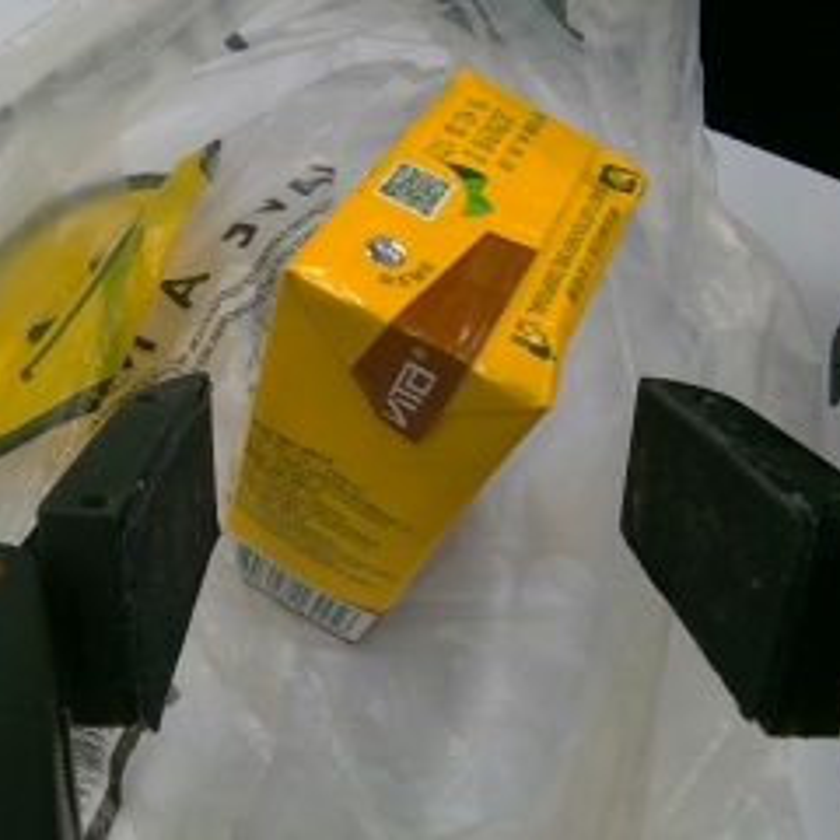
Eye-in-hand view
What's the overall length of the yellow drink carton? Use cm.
11.9
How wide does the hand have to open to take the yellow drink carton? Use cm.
4.0
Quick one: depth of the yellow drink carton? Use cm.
10.8
